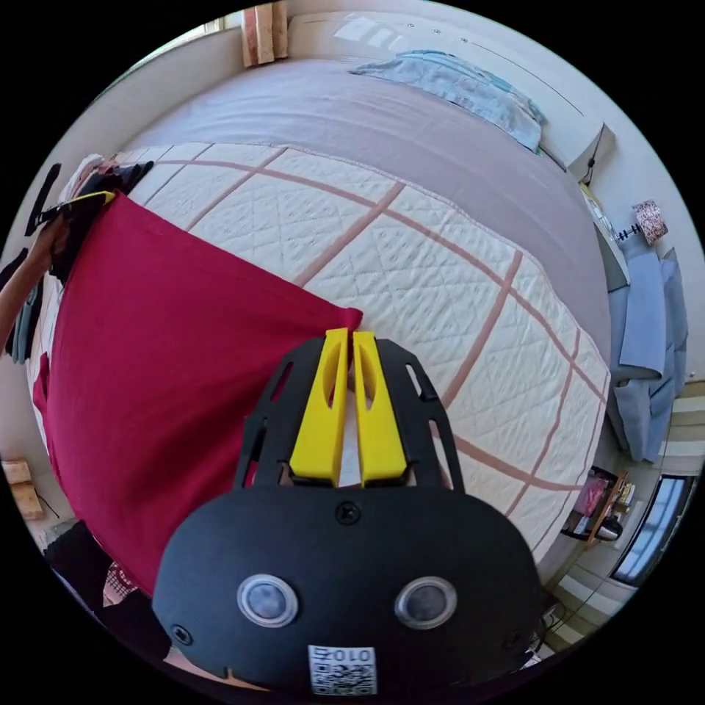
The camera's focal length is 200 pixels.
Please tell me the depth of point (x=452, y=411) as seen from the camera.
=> approx. 22.4 cm
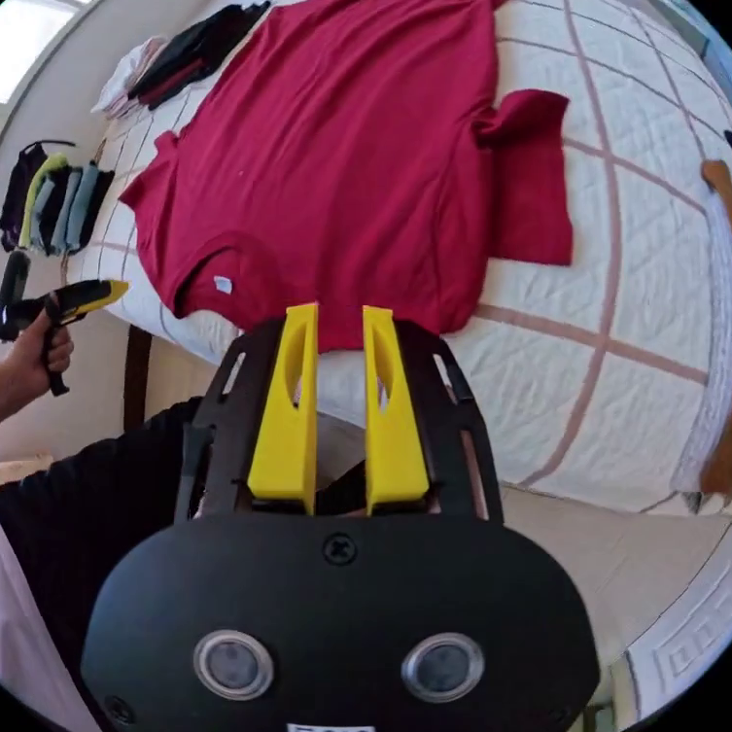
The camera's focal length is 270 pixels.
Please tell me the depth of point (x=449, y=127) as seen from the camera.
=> approx. 35.8 cm
